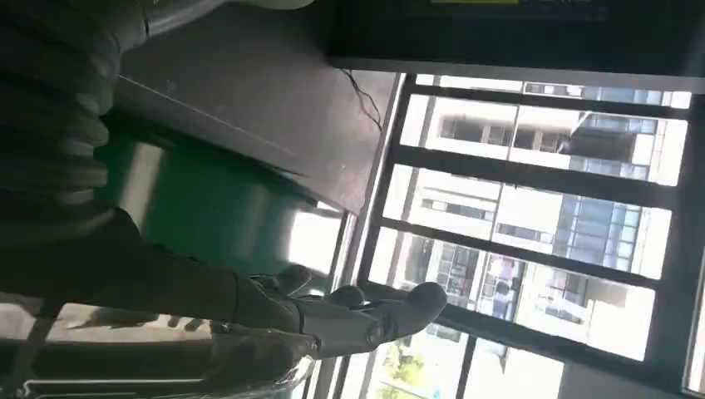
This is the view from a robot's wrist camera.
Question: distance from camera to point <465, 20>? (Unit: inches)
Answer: 14.3

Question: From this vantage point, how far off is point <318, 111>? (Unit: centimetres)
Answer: 46.2

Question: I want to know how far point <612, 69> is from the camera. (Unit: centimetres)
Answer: 31.8

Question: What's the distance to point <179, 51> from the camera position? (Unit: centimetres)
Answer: 23.7

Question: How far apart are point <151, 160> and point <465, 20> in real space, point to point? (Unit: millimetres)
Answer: 325

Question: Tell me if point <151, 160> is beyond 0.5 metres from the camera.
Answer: No.

